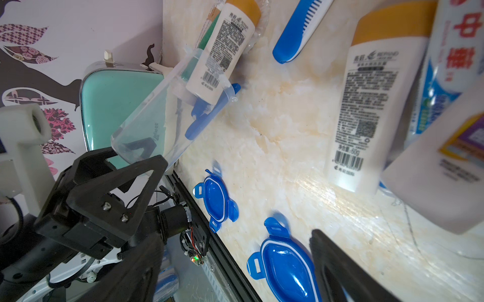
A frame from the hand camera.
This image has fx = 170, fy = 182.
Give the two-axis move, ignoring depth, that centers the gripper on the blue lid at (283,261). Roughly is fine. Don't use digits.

right six centimetres, then down fourteen centimetres

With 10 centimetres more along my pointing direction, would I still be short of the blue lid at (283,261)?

no

